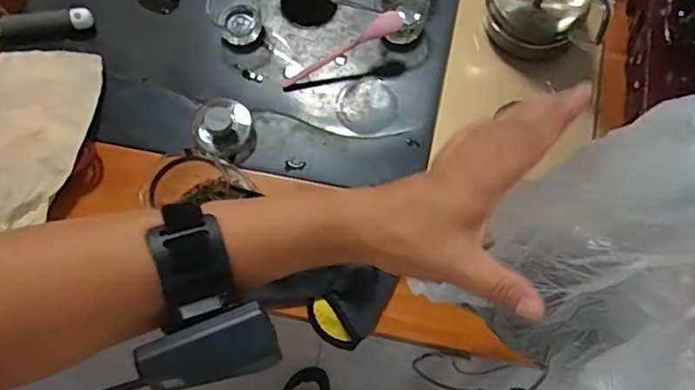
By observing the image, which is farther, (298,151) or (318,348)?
(318,348)

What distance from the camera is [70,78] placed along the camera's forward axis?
2.335ft

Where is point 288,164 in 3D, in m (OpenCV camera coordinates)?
(-0.076, -0.038, 0.709)

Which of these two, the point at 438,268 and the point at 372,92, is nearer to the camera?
the point at 438,268

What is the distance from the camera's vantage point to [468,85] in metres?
0.719

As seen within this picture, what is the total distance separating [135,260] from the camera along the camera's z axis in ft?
0.992

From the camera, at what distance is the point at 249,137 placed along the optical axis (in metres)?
0.711

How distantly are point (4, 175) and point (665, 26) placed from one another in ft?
2.692

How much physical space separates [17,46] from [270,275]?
66.2 cm

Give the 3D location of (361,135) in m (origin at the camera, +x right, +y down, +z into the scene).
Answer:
(0.018, -0.078, 0.718)

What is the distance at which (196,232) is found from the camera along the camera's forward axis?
0.293 meters

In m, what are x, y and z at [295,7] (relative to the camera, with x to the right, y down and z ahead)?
(-0.072, -0.259, 0.773)

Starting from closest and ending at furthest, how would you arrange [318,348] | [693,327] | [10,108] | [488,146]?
[693,327] → [488,146] → [10,108] → [318,348]

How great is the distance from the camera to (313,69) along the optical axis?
738 mm

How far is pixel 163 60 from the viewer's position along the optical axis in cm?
78.4

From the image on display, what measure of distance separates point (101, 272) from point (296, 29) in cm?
56.2

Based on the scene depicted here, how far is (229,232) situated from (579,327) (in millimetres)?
257

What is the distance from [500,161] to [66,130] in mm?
600

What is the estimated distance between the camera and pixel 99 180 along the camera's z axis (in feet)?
2.336

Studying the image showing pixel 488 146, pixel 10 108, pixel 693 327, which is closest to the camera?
pixel 693 327

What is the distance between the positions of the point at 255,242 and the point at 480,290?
128mm

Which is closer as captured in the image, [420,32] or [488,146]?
[488,146]

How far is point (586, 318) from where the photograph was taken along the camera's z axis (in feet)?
1.240
